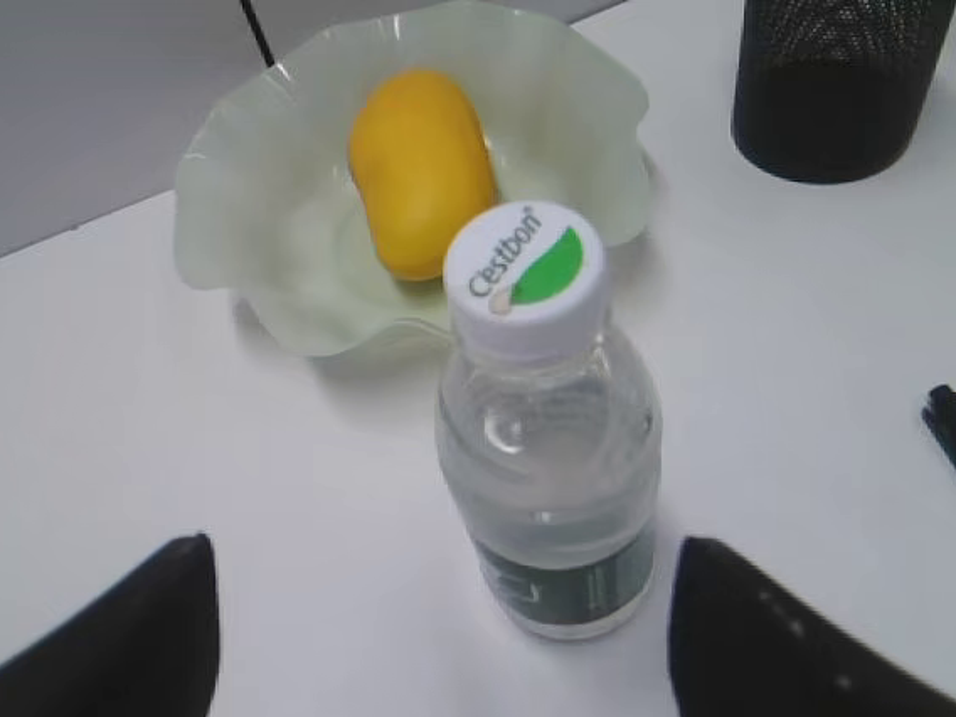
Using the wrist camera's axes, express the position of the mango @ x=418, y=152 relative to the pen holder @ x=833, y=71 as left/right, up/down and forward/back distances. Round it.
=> Left by 7 in; down by 1 in; forward by 1 in.
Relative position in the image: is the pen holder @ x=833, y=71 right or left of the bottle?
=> Right.
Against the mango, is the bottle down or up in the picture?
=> Down.
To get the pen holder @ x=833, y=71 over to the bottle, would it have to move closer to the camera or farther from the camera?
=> Closer.
